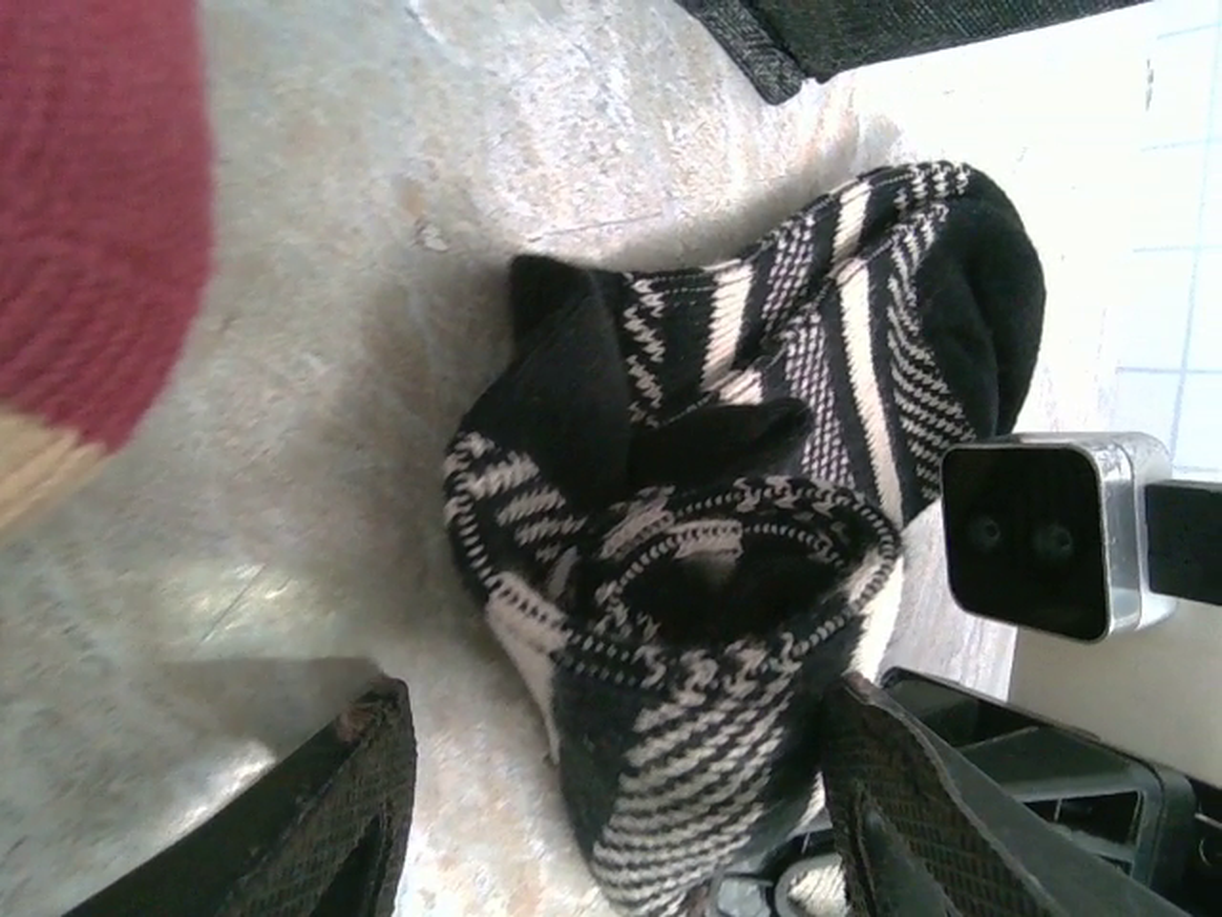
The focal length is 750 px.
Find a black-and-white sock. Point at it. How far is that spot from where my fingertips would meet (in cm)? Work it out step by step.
Where the fingertips would meet: pixel (619, 719), depth ≈ 9.6 cm
Black-and-white sock: pixel (694, 469), depth ≈ 11.0 cm
Ahead = object depth - fingertip depth = 11.0 - 9.6 = 1.4 cm
Right of the fingertips ≈ 1.1 cm
Down from the fingertips ≈ -3.2 cm
Total distance = √(ahead² + right² + down²) = √(1.4² + 1.1² + (-3.2)²) = 3.7 cm
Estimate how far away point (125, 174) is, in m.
0.047
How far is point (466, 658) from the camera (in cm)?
10.6
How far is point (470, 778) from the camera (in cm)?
10.9
